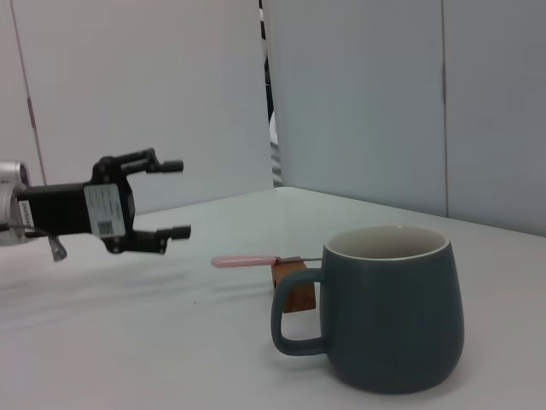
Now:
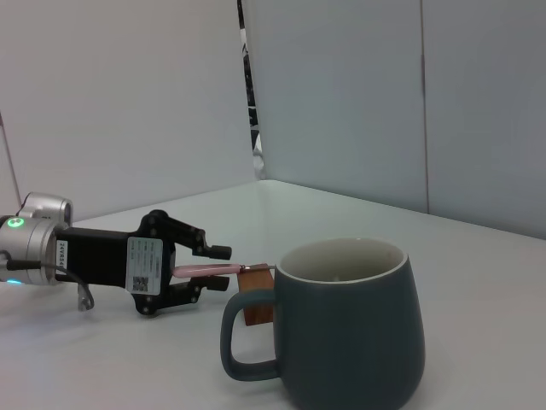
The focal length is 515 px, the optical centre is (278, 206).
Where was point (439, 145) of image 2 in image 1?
[459, 151]
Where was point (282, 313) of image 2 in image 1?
[331, 291]
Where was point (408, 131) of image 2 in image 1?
[428, 138]
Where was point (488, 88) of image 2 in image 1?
[508, 95]
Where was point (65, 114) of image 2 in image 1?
[94, 119]
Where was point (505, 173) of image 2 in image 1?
[524, 177]
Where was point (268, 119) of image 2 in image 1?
[286, 127]
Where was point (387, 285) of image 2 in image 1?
[432, 263]
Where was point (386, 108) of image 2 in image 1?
[406, 115]
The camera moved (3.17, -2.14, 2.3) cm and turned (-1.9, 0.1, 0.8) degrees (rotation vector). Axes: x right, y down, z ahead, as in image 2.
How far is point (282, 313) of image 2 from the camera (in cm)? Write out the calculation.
Same point in image 1: (331, 291)
Lens distortion: small
Corrected for the turn = (331, 291) rotated by (1.9, -0.1, -0.8) degrees = (331, 273)
Disparity in x = 331 - 282 = 49 px
Pixels from centre = 331 - 278 = 53 px
Depth = (focal length * move right - pixels from centre * move ahead) / disparity = (515 * 3.17 - 53 * 2.3) / 49 = (1632.55 - 121.9) / 49 = 1510.65 / 49 = 30.8 cm
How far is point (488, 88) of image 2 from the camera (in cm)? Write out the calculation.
Same point in image 1: (508, 95)
Lens distortion: small
Corrected for the turn = (508, 95) rotated by (1.9, -0.1, -0.8) degrees = (507, 74)
Disparity in x = 507 - 488 = 19 px
Pixels from centre = 507 - 278 = 229 px
Depth = (focal length * move right - pixels from centre * move ahead) / disparity = (515 * 3.17 - 229 * 2.3) / 19 = (1632.55 - 526.7) / 19 = 1105.85 / 19 = 58.2 cm
